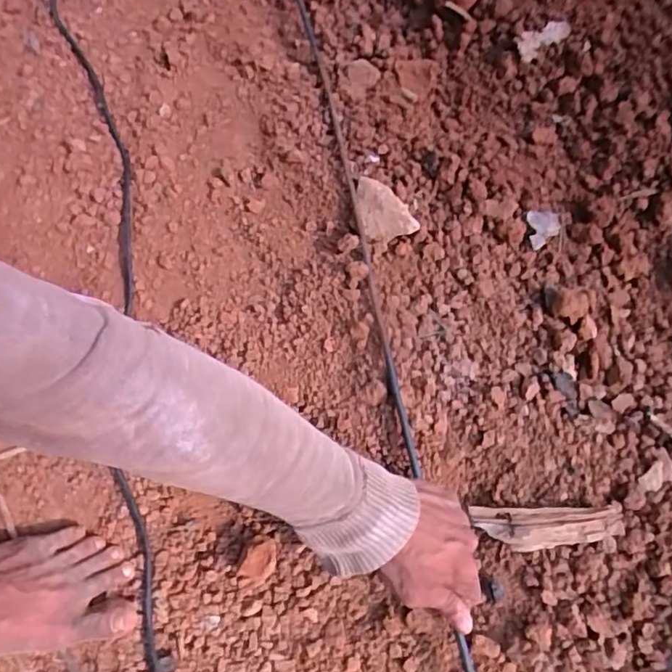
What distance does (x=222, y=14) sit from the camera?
2.614ft

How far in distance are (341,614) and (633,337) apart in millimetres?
426

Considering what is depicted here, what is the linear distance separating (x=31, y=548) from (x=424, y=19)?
76.3 centimetres

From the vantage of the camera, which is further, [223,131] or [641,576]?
[223,131]

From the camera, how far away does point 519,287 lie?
647 mm

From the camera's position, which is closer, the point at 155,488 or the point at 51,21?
the point at 155,488

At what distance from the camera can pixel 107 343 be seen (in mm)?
313

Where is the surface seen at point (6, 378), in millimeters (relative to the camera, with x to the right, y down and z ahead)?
(-158, 21, 270)

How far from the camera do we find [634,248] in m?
0.657

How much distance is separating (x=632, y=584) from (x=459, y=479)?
0.585 feet

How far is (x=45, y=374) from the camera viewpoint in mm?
283

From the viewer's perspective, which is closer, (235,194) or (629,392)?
(629,392)

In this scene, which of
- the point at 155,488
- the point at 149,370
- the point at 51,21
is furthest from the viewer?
the point at 51,21

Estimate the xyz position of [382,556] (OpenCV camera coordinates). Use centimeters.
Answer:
(3.7, 17.6, 44.6)

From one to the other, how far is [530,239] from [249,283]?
325 mm

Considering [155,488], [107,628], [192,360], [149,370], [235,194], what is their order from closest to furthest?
1. [149,370]
2. [192,360]
3. [107,628]
4. [155,488]
5. [235,194]

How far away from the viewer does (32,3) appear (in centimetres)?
78.9

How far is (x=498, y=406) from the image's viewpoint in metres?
0.574

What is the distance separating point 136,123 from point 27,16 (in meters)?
0.253

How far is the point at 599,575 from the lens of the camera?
521 millimetres

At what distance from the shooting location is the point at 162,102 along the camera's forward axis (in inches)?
28.32

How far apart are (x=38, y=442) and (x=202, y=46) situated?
625 mm

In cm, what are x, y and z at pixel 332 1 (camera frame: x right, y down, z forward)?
(-0.6, -45.8, 79.3)
